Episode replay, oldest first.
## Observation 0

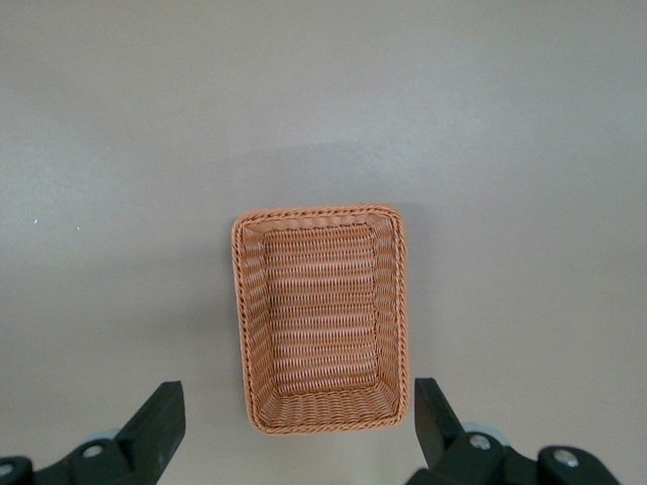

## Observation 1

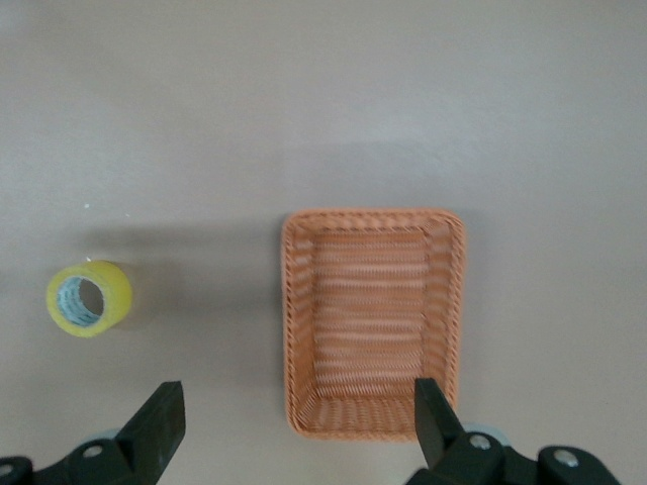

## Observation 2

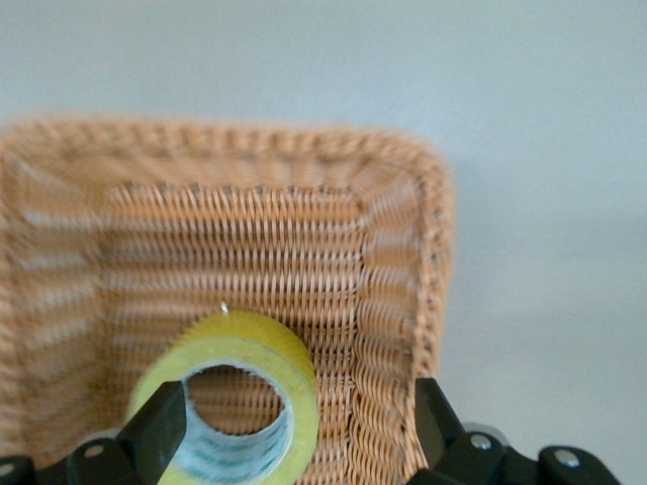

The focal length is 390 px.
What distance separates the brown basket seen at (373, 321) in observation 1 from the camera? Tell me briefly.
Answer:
From the lens, the brown basket seen at (373, 321) in observation 1 is about 23.5 inches away.
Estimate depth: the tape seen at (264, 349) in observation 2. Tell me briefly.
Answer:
The distance between the lens and the tape seen at (264, 349) in observation 2 is 8.6 inches.
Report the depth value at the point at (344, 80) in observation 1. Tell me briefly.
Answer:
The camera is separated from the point at (344, 80) in observation 1 by 21.5 inches.
